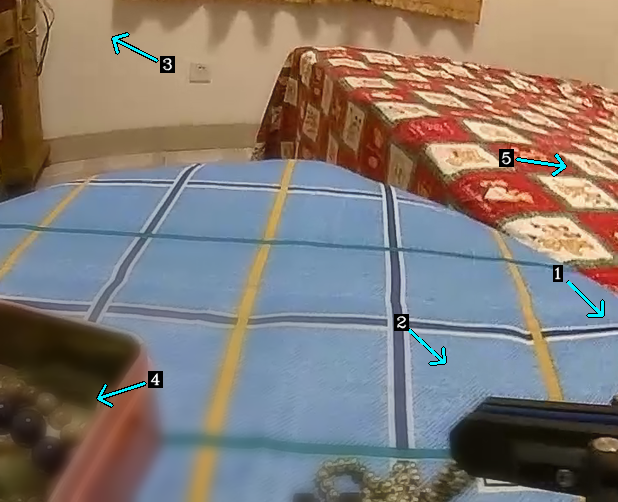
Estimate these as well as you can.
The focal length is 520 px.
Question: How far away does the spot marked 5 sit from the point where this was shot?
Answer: 582 millimeters

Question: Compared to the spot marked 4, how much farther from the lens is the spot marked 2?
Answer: 53 millimeters

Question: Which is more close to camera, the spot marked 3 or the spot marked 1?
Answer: the spot marked 1

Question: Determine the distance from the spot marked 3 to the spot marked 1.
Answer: 2099 millimeters

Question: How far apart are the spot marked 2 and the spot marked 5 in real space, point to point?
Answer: 448 millimeters

